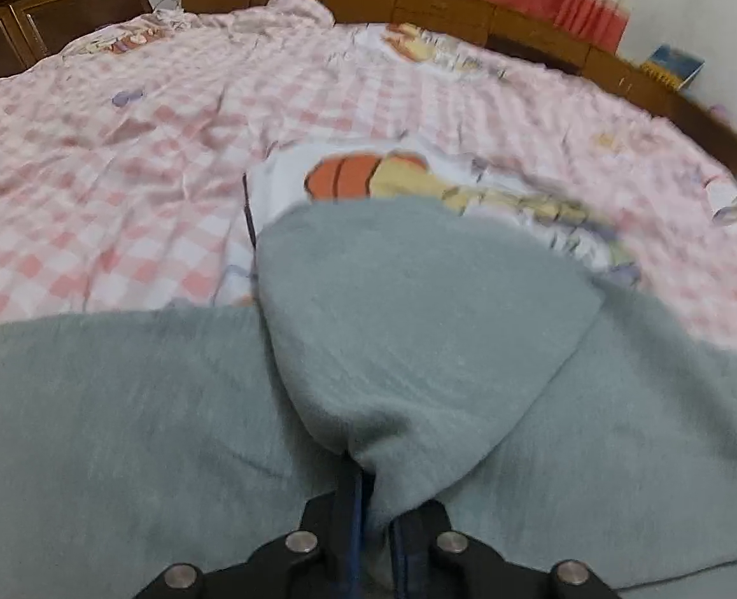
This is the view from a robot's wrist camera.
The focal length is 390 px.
Input: Point column 62, row 457 and point column 509, row 234: which one is nearer to the camera?
Output: Point column 62, row 457
Input: Point column 255, row 308 and point column 164, row 137: which is further from the camera?
Output: Point column 164, row 137
Input: camera distance: point column 137, row 146 less than point column 107, row 515?
Output: No
Input: Say the depth of point column 277, row 109.
Output: ~37.0 centimeters
Input: How distant is point column 107, row 515 from point column 137, row 146?
Output: ~31.5 centimeters
Input: How distant is point column 509, row 234 from point column 255, row 308?
Output: ~14.4 centimeters
